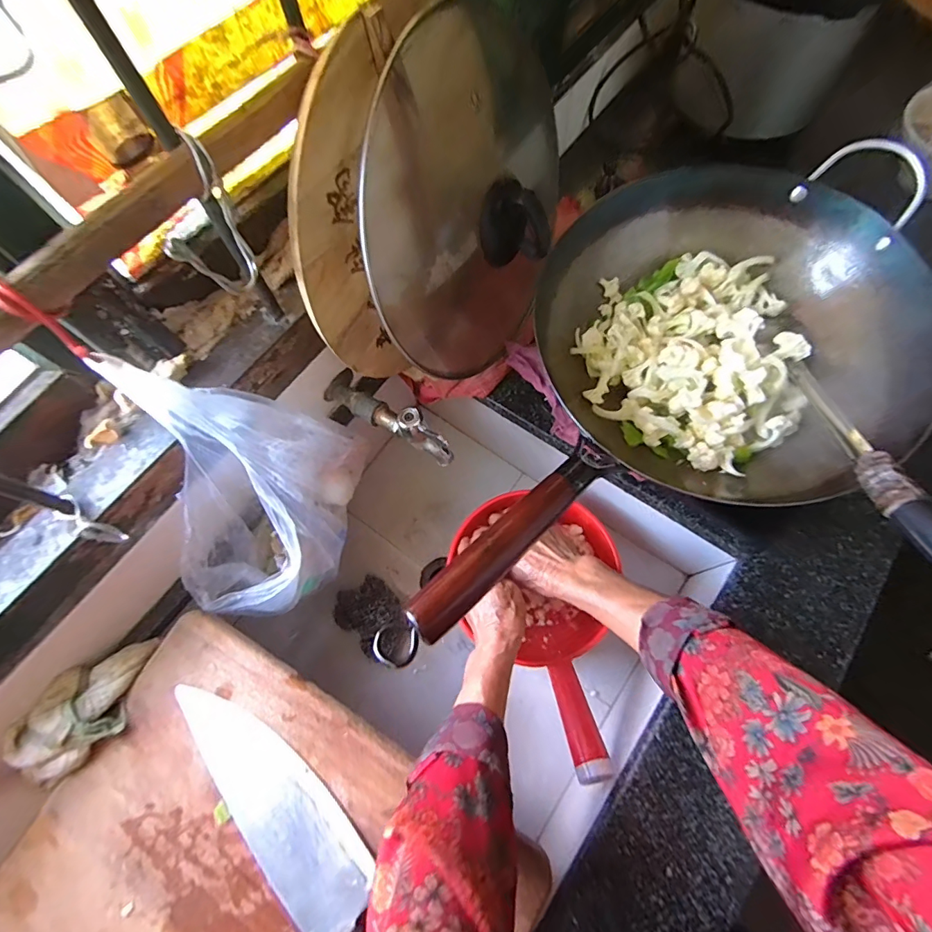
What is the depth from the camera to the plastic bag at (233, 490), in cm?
43.3
